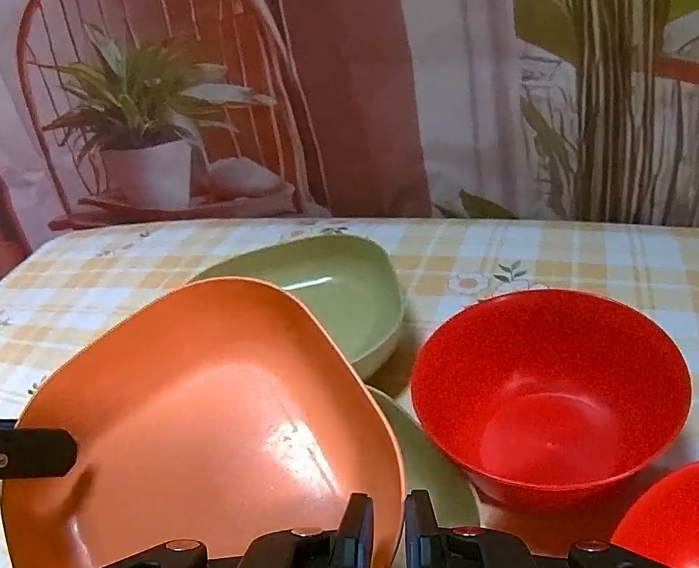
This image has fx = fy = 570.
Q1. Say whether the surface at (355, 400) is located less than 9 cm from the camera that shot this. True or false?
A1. false

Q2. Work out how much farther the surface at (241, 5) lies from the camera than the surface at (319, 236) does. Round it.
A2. about 10 cm

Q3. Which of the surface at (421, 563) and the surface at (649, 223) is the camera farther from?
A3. the surface at (649, 223)

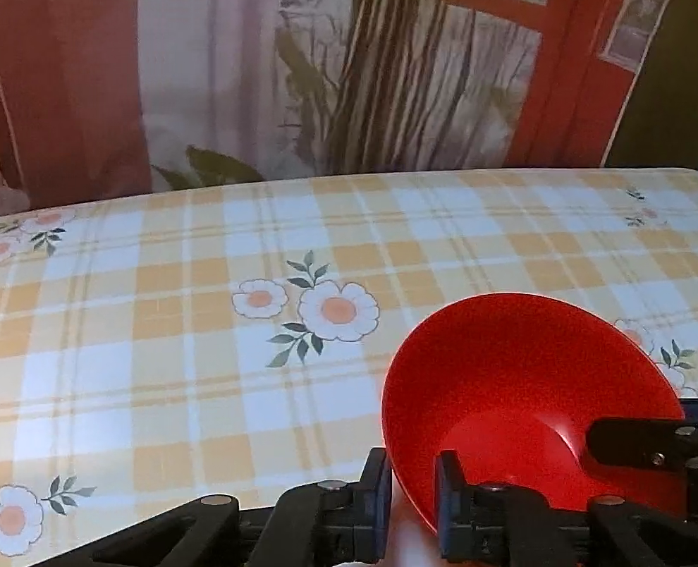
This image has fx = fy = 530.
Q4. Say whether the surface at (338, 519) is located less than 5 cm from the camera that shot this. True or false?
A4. false

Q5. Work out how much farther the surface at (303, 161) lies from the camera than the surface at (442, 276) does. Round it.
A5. about 14 cm

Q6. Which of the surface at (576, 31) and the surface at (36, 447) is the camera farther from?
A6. the surface at (576, 31)

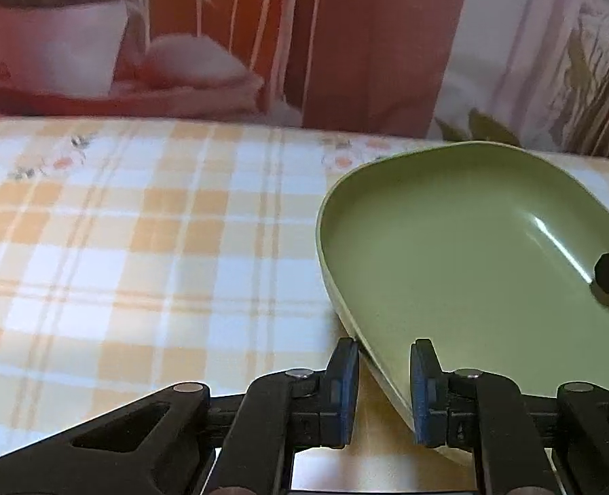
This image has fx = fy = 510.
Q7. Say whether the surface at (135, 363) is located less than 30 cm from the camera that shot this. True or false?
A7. true

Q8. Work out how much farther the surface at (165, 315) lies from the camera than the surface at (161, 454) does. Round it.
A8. about 17 cm

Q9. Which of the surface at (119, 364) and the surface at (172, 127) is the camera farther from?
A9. the surface at (172, 127)

